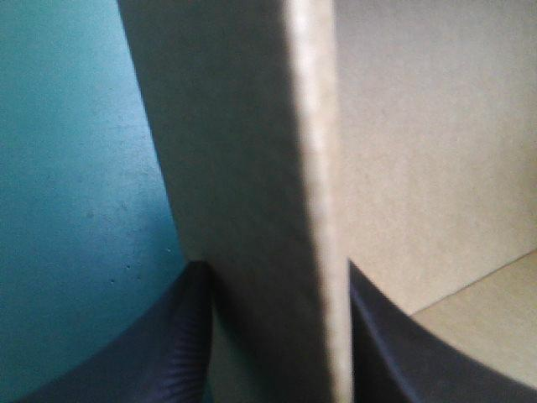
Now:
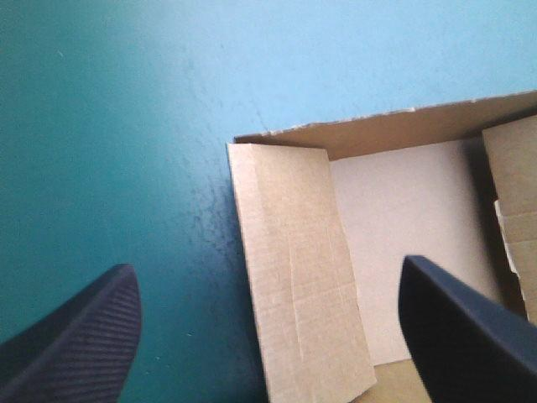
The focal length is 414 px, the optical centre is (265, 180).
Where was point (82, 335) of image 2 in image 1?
on the gripper
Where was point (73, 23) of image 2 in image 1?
out of view
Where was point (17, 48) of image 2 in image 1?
out of view
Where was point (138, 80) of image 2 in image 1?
out of view
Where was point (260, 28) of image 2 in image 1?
out of view
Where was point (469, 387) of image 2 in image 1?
on the gripper
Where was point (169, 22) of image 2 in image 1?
out of view
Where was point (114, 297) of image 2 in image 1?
on the gripper
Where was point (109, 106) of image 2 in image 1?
out of view
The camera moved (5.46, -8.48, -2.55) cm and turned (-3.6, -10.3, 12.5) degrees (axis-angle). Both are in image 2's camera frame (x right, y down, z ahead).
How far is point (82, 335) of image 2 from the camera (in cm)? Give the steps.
Same point in image 1: it moves with the camera, so can't triangulate
Depth by eye ≈ 8.6 cm
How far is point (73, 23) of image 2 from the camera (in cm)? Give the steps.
Same point in image 1: out of view, so can't triangulate
Depth by eye ≈ 37.3 cm
